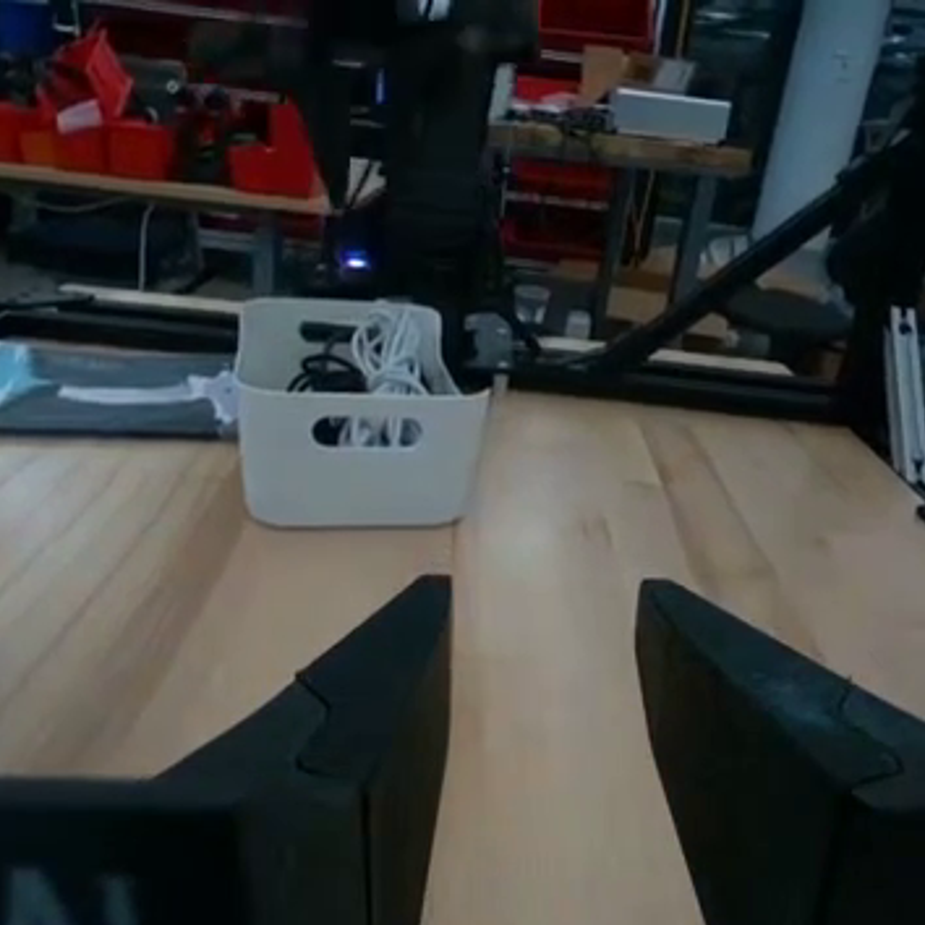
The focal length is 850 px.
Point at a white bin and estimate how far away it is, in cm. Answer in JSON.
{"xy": [314, 484], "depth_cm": 45.4}
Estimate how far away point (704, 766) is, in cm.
8.4
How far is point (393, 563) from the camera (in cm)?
44.4
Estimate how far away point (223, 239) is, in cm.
292.4
